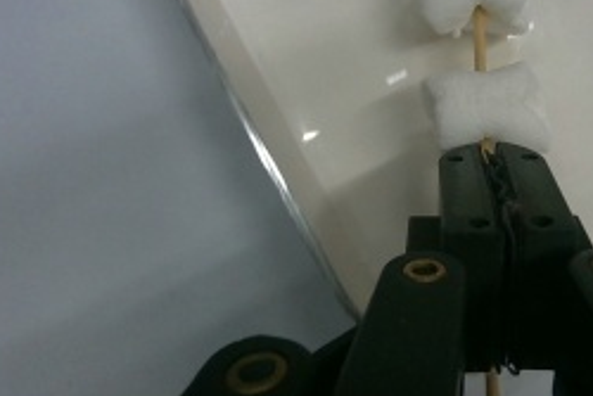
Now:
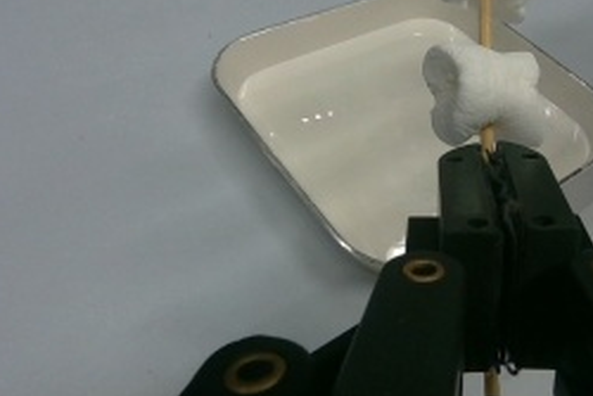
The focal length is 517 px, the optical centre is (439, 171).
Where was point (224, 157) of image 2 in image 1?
[164, 63]
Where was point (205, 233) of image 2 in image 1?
[125, 217]
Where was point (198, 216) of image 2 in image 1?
[114, 182]
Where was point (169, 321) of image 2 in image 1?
[59, 384]
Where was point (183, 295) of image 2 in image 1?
[84, 337]
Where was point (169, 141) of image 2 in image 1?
[70, 18]
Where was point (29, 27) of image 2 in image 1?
out of view
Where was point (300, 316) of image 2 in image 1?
hidden
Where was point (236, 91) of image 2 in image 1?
out of view
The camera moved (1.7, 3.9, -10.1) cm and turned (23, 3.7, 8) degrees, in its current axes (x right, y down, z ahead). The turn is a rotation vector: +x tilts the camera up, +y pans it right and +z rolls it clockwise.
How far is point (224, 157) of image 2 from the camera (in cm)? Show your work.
Match in image 1: (164, 63)
Lens distortion: small
With the camera's turn undone = (164, 63) rotated by (-23, -3.7, -8) degrees = (117, 317)
Parallax in y = 317 - 157 = 160 px
Pixels from centre = 317 - 171 = 146 px
Depth = (focal length * move down - pixels from centre * move ahead) / parallax = (517 * 3.9 - 146 * (-10.1)) / 160 = (2016.3 - (-1474.6)) / 160 = 3490.9 / 160 = 21.8 cm
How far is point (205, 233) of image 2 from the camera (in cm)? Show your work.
Match in image 1: (125, 217)
Lens distortion: small
With the camera's turn undone = (125, 217) rotated by (-23, -3.7, -8) degrees = (51, 513)
Parallax in y = 513 - 233 = 280 px
Pixels from centre = 513 - 171 = 342 px
Depth = (focal length * move down - pixels from centre * move ahead) / parallax = (517 * 3.9 - 342 * (-10.1)) / 280 = (2016.3 - (-3454.2)) / 280 = 5470.5 / 280 = 19.5 cm
